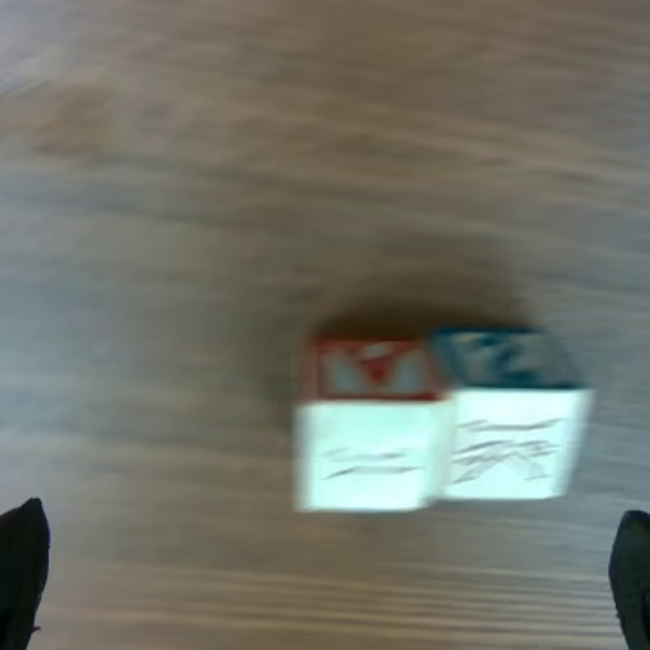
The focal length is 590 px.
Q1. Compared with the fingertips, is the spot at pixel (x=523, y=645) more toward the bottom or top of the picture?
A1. Bottom.

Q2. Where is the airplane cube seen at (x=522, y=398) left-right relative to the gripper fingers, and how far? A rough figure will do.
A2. Right by 4 cm.

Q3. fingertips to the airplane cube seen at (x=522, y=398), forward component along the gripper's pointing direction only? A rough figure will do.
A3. 3 cm.

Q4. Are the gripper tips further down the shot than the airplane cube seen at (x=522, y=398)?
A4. Yes.

